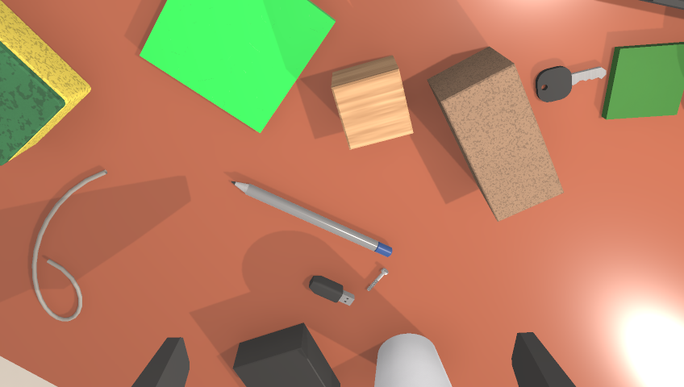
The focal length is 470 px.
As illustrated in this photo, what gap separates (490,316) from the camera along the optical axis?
1.328 ft

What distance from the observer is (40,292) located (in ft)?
1.294

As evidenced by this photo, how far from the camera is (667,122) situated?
1.055 ft

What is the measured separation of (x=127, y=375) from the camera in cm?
44.1

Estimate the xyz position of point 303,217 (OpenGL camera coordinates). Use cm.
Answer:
(-2.9, -1.8, -34.9)

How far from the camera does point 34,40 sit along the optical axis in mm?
289

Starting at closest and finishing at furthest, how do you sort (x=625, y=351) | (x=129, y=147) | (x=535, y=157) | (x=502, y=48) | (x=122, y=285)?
1. (x=535, y=157)
2. (x=502, y=48)
3. (x=129, y=147)
4. (x=122, y=285)
5. (x=625, y=351)

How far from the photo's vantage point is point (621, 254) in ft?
1.226

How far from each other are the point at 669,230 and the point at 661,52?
0.147m

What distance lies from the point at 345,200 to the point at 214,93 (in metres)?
0.121

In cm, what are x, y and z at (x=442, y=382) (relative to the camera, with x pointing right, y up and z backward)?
(7.9, -14.8, -36.5)

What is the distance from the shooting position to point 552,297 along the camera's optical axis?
0.394m

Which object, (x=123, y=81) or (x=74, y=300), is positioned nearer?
(x=123, y=81)

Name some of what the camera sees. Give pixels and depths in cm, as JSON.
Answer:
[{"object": "pen", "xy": [314, 218], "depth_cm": 35.0}, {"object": "box", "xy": [497, 132], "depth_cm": 27.1}, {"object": "cube", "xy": [371, 102], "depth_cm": 27.5}, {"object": "key", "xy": [562, 81], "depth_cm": 30.5}, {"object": "bolt", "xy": [377, 278], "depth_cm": 38.1}, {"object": "tile", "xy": [238, 50], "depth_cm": 29.3}]

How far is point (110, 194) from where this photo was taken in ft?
1.149

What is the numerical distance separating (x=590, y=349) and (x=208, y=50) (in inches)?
16.04

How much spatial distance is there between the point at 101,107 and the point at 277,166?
4.96 inches

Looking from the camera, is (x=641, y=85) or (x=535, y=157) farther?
(x=641, y=85)
